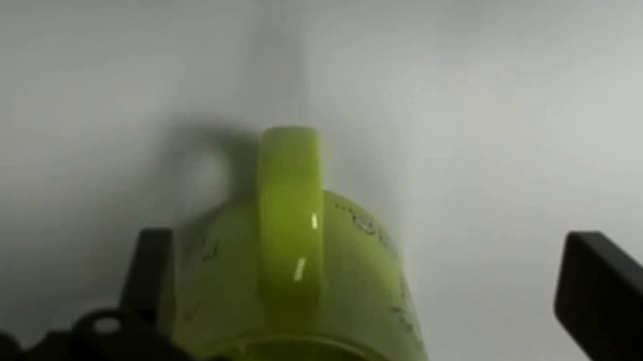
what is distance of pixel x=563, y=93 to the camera 0.260m
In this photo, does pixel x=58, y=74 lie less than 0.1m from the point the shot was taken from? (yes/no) No
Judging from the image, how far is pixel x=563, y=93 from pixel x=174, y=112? 0.136m
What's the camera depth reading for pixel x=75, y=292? 0.286m
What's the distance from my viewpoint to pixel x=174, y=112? 0.258m
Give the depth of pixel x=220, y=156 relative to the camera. 0.265m
